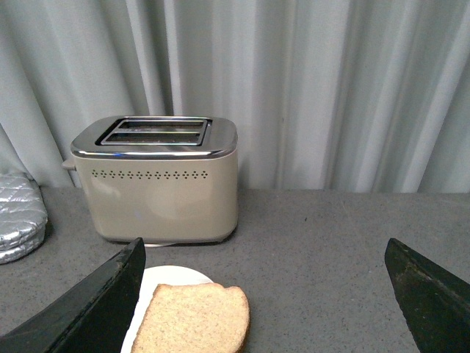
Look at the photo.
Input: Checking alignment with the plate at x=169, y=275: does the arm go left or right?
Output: left
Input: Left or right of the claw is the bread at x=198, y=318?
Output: left
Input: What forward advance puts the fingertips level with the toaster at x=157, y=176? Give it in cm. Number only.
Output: 29.2
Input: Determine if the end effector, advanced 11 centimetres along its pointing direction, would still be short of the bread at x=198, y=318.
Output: yes
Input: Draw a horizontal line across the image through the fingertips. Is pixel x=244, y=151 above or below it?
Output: above
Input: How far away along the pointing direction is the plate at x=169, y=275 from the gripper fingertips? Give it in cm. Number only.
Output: 23.0
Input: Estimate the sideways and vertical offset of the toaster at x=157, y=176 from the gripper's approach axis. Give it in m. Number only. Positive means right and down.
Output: [-0.121, 0.137]
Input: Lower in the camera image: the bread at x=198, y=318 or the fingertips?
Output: the bread at x=198, y=318
